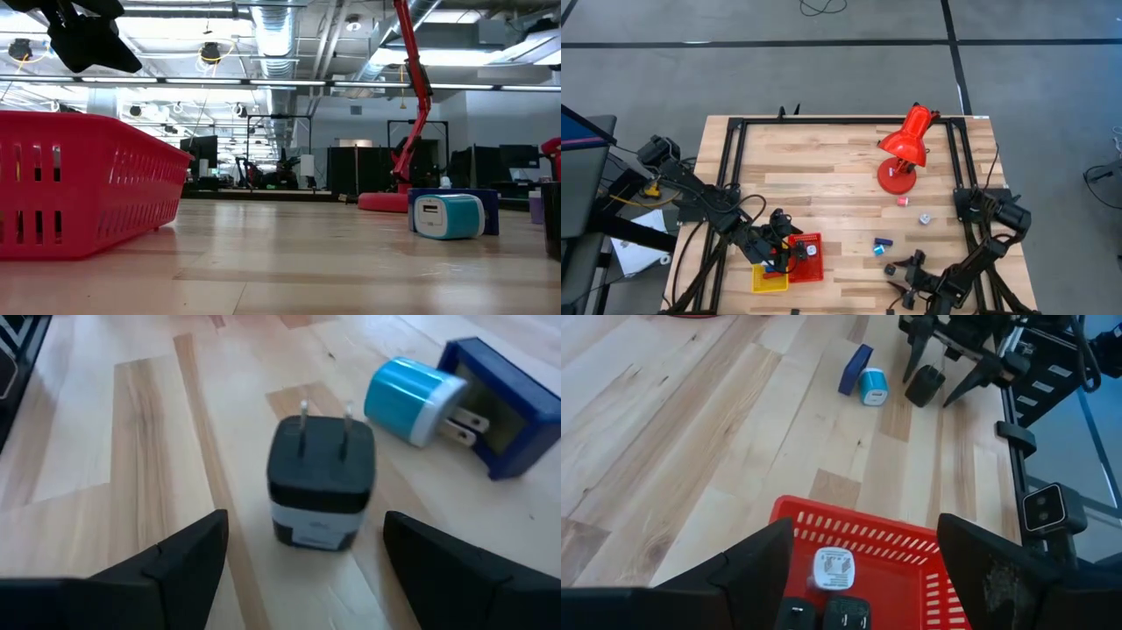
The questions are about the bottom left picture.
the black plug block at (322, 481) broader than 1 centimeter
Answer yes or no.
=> yes
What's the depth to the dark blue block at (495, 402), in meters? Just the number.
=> 0.114
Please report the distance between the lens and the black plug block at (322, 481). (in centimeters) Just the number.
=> 7.6
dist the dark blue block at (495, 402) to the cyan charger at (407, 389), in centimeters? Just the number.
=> 3.5
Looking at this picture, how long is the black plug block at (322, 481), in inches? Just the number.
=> 1.8
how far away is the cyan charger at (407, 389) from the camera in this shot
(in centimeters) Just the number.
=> 11.9
